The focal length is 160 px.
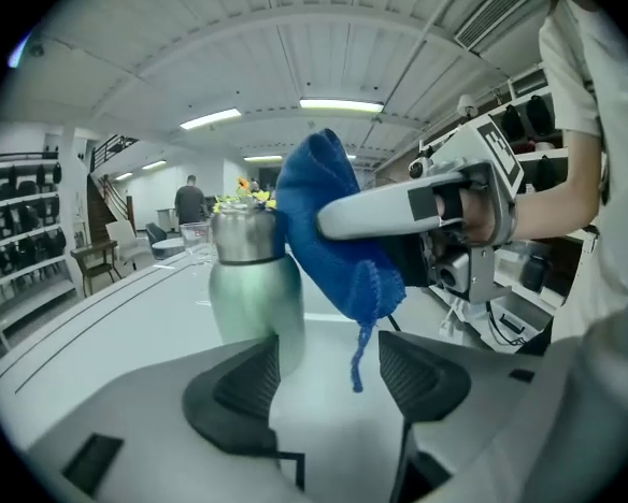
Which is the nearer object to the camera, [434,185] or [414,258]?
[434,185]

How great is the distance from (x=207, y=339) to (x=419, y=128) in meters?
3.944

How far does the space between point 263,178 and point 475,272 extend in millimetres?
5435

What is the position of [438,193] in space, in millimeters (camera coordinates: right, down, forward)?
(93, -44, 99)

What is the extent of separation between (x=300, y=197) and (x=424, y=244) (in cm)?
12.4

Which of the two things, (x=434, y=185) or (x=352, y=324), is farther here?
(x=352, y=324)

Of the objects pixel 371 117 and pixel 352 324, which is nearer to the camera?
pixel 352 324

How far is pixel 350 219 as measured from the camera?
4.19 inches

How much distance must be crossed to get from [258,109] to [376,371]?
379.7cm

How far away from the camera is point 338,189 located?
0.371 feet

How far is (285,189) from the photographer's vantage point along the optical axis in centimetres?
12.2

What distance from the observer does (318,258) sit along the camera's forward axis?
0.401 feet

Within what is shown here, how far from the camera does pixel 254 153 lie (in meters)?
4.283

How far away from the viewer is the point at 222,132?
121.40 inches

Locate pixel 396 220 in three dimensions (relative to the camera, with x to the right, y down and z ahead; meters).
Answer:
(0.056, -0.021, 0.101)

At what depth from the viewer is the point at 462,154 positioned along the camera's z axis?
0.097 m

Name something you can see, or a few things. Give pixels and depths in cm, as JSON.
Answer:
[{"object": "steel drink container", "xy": [254, 287], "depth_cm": 9.4}, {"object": "cloth", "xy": [344, 270], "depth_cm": 11.7}]

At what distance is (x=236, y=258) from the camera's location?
95 mm
